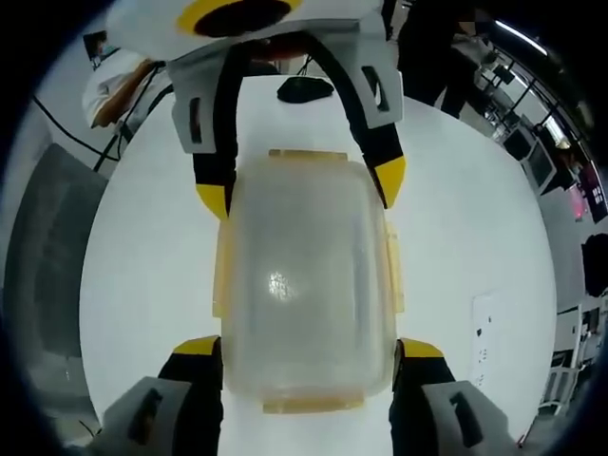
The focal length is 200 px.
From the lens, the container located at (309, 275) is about 6 in away.
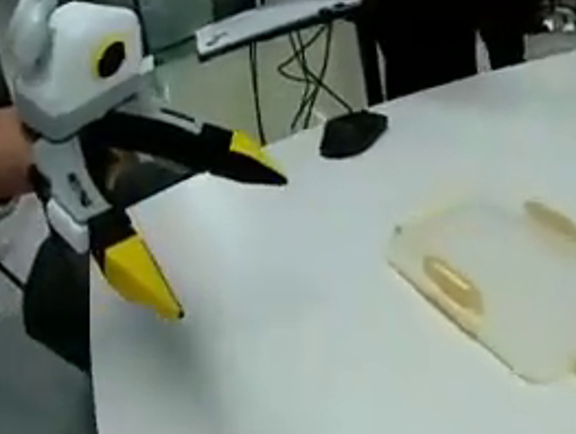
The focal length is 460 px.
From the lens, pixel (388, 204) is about 16 in away.
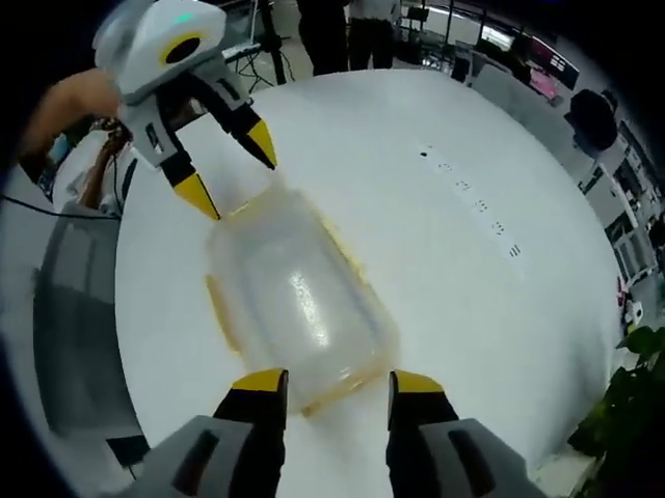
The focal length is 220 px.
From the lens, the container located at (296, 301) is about 9 in away.
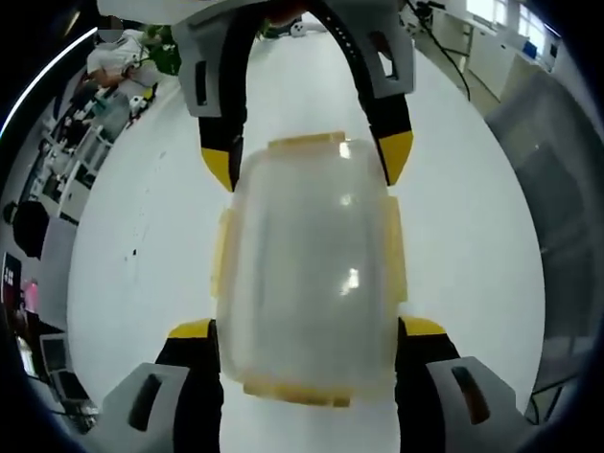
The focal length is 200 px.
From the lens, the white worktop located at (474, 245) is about 6 in away.
